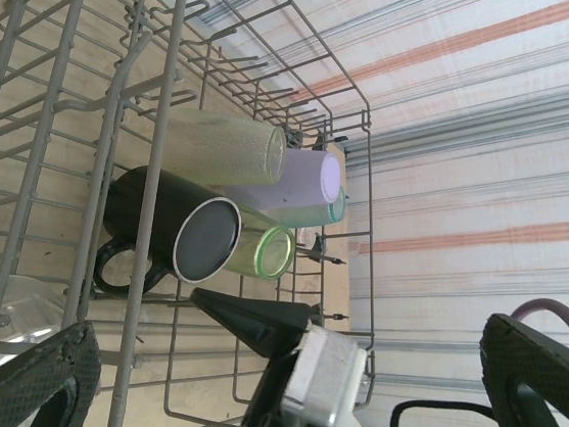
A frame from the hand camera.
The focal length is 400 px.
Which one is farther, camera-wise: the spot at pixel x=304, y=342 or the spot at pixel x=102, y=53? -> The spot at pixel x=102, y=53.
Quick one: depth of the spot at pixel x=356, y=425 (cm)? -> 17.1 cm.
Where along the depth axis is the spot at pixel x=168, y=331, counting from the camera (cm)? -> 45.3 cm.
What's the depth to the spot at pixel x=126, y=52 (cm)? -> 44.2 cm.
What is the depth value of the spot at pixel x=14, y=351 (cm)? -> 16.9 cm.
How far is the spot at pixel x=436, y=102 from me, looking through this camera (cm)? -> 84.1 cm.
